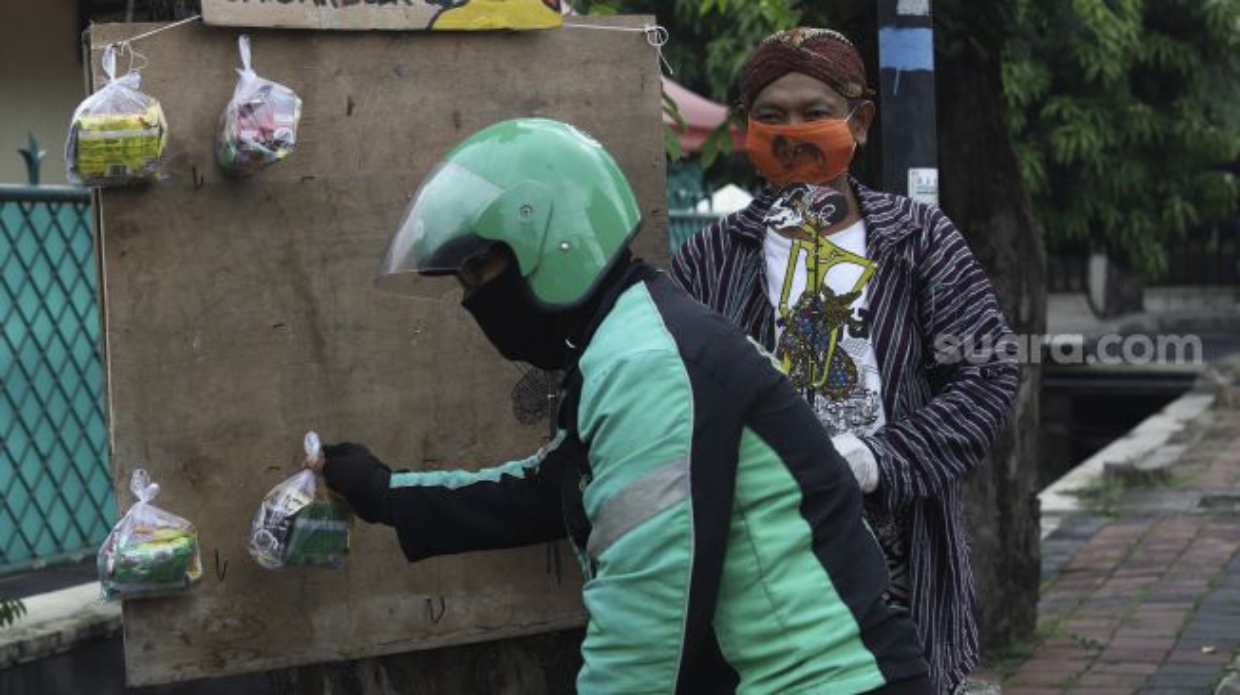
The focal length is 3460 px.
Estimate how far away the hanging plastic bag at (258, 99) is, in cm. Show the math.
Endpoints: (248, 36), (221, 167)
Actual size ≈ 23.4 cm
Size in the image = sqrt((248 - 221)^2 + (167 - 36)^2) = 134 px
Depth = focal length * actual size / size in the image = 3460 * 23.4 / 134 = 604.2 cm
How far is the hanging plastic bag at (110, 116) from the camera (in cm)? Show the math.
Endpoints: (113, 44), (113, 184)
Actual size ≈ 23.9 cm
Size in the image = 184 - 44 = 140 px
Depth = focal length * actual size / size in the image = 3460 * 23.9 / 140 = 590.7 cm
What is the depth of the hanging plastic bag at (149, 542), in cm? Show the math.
Endpoints: (142, 468), (142, 597)
Actual size ≈ 22.3 cm
Size in the image = 597 - 468 = 129 px
Depth = focal length * actual size / size in the image = 3460 * 22.3 / 129 = 598.1 cm
